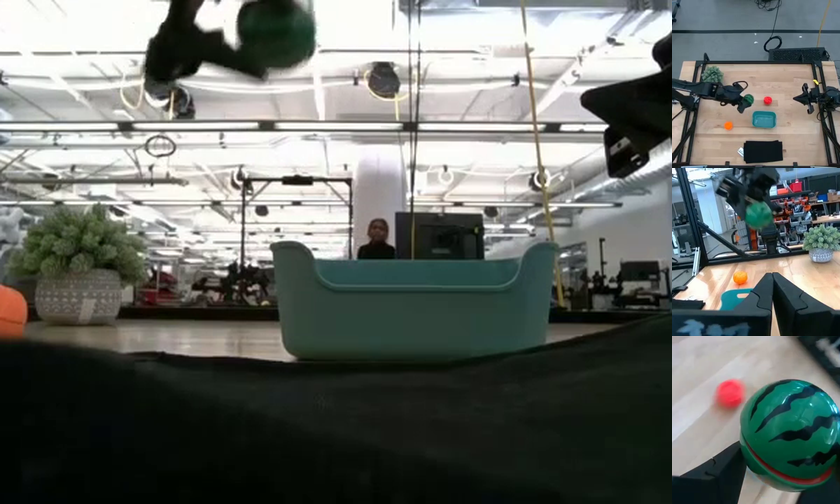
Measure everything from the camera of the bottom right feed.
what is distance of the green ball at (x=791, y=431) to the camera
6.9 centimeters.
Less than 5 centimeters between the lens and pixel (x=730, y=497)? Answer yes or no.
No.
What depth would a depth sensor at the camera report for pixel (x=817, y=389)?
8.0 centimeters.
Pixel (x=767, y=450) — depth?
7.3 centimeters.
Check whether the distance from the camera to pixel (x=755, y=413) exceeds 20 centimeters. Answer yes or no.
No.
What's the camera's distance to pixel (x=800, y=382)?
8.2 centimeters.
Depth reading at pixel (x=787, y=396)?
7.5 centimeters.
